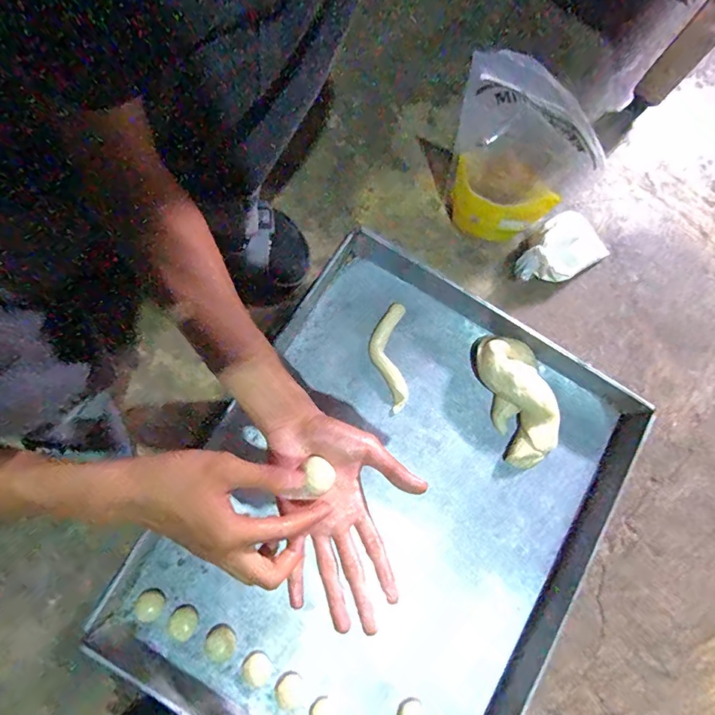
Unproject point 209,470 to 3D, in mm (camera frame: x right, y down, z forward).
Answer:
(-111, 85, 337)

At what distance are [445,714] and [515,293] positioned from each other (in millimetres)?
482

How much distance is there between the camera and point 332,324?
22.11 inches

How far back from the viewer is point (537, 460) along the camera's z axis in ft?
1.734

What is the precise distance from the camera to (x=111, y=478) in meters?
0.319

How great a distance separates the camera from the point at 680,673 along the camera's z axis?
48.2 cm

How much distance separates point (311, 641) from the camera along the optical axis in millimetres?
500

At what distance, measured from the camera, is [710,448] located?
528mm

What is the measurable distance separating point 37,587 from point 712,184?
3.238 feet

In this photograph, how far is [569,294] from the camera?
22.95 inches

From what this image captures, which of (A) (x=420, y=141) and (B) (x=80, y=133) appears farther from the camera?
(A) (x=420, y=141)

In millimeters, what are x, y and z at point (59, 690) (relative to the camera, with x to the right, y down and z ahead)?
(-306, 343, 462)

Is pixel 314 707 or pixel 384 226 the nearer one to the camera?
pixel 314 707

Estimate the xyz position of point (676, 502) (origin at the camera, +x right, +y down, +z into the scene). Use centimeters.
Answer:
(36.8, 16.7, 51.8)

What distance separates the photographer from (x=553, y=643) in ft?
1.545

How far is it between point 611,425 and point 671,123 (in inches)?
18.71

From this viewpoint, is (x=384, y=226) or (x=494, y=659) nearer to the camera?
(x=494, y=659)

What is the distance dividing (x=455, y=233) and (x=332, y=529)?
40.4 centimetres

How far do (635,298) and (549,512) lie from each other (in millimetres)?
301

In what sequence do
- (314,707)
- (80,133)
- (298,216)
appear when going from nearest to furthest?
(80,133)
(314,707)
(298,216)

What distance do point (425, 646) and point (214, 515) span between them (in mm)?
323

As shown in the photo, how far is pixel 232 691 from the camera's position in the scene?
0.467 m

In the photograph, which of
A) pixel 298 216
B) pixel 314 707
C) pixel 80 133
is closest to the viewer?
pixel 80 133
